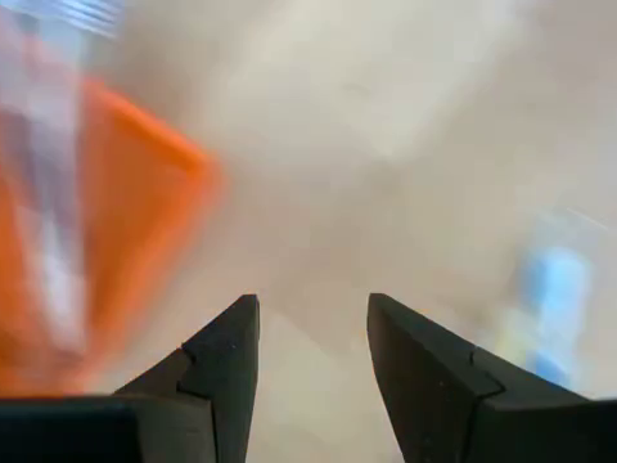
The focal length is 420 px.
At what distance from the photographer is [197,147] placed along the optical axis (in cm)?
20.0

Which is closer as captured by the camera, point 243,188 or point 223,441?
point 223,441

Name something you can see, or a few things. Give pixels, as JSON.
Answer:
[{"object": "toothbrush", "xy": [50, 193]}]

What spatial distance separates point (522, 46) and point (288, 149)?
118 millimetres

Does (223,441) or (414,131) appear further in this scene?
(414,131)

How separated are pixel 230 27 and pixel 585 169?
182 mm

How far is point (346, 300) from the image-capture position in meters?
0.213

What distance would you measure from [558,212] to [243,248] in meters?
0.155

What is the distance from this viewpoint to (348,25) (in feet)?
0.645

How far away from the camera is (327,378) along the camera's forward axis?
21.7cm

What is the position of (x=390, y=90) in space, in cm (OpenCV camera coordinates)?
(3.8, -6.7, 20.1)

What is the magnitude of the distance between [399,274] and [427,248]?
0.061 feet

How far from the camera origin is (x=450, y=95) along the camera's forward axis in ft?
0.667

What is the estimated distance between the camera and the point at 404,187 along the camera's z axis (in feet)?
0.680

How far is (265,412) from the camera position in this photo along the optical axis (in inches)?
8.58

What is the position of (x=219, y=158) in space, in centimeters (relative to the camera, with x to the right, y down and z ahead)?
(-4.4, -3.5, 20.1)

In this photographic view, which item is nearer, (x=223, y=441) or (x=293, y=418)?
(x=223, y=441)

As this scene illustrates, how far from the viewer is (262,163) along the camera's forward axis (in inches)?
7.97
